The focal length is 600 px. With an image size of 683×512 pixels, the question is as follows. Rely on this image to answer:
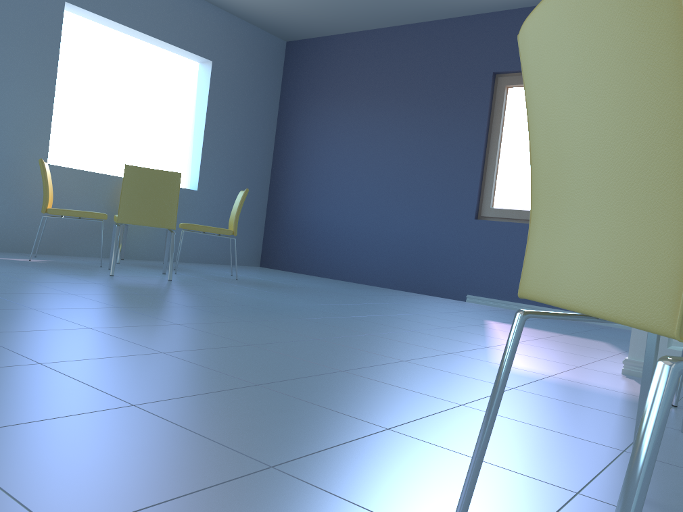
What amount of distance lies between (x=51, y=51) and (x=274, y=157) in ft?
8.34

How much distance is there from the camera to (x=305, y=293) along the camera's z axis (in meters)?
4.13

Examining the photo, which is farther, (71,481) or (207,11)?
(207,11)

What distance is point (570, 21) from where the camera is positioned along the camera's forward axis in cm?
65

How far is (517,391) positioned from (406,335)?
93 centimetres

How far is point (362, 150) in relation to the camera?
5895 millimetres

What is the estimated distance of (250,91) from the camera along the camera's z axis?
6.26 m

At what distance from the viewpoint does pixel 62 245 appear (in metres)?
4.85

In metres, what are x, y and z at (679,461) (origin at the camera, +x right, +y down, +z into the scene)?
(0.72, 0.44, 1.28)

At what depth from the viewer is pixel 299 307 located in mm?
3250

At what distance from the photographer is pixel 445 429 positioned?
1312 mm

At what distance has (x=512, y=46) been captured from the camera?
5020mm

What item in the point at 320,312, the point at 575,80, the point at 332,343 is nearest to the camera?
the point at 575,80

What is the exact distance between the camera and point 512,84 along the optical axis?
5045 millimetres

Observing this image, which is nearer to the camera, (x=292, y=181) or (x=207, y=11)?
(x=207, y=11)

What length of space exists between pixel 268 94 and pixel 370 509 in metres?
6.04

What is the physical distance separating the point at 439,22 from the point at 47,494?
17.8 feet

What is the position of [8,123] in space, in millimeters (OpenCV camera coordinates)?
(-2456, -975, 4423)

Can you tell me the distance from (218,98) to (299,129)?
927 millimetres

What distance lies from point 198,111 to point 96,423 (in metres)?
5.22

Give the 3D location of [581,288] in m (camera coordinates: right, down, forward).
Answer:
(0.26, 0.03, 0.64)

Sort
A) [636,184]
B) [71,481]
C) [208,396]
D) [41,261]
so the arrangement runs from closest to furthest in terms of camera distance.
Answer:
[636,184], [71,481], [208,396], [41,261]
